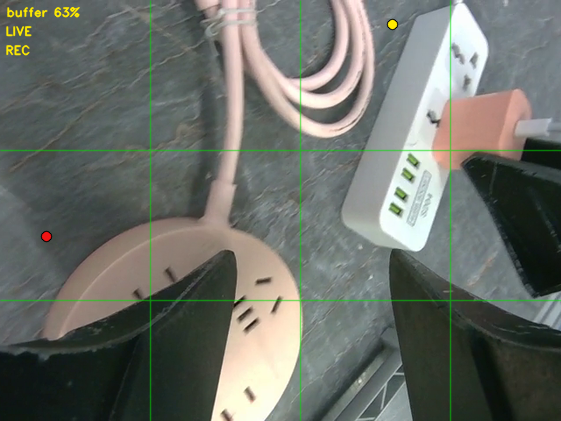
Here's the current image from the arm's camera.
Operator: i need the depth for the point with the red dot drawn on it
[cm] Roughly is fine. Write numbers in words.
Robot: fifteen centimetres
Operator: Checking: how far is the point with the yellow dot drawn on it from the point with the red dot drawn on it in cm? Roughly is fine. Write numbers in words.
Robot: twenty-two centimetres
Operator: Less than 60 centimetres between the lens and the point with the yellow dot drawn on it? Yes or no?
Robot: yes
